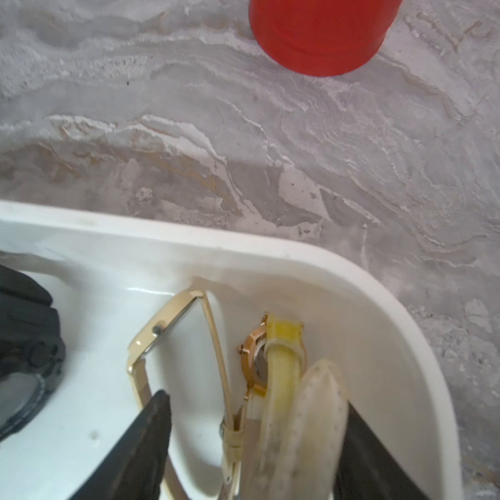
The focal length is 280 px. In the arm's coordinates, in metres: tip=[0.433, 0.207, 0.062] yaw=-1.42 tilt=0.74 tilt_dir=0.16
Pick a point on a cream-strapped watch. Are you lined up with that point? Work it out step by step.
Cream-strapped watch: pixel (298, 411)
Going straight down, the gripper lands at: (252, 388)
Gap right in the image ≈ 0.012 m
Gap up in the image ≈ 0.005 m (measured in the arm's xy plane; from this camera angle, the point appears below the landing spot)
Image right, in the arm's axes = (cos(yaw), sin(yaw)) = (cos(-1.42), sin(-1.42)) = (0.150, -0.989)
Image up, in the arm's axes = (-sin(yaw), cos(yaw)) = (0.989, 0.150)
Move = gap right × image right + gap up × image up = 0.012 × (0.150, -0.989) + 0.005 × (0.989, 0.150) = (0.007, -0.011) m
Target = tip + move = (0.433, 0.207) + (0.007, -0.011) = (0.440, 0.196) m
Distance to move = √(0.007² + (-0.011)²) = 0.013 m
Lined up (within 0.02 m)? 0.013 < 0.02, so yes
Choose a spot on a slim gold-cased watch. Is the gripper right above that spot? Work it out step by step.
Slim gold-cased watch: pixel (168, 314)
Going straight down, the gripper lands at: (252, 388)
Gap right in the image ≈ -0.037 m
Gap up in the image ≈ 0.029 m
Image right, in the arm's axes = (cos(yaw), sin(yaw)) = (cos(-1.42), sin(-1.42)) = (0.150, -0.989)
Image up, in the arm's axes = (-sin(yaw), cos(yaw)) = (0.989, 0.150)
Move = gap right × image right + gap up × image up = -0.037 × (0.150, -0.989) + 0.029 × (0.989, 0.150) = (0.023, 0.041) m
Target = tip + move = (0.433, 0.207) + (0.023, 0.041) = (0.456, 0.248) m
Distance to move = √(0.023² + 0.041²) = 0.047 m
Lined up (within 0.02 m)? 0.047 ≥ 0.02, so no
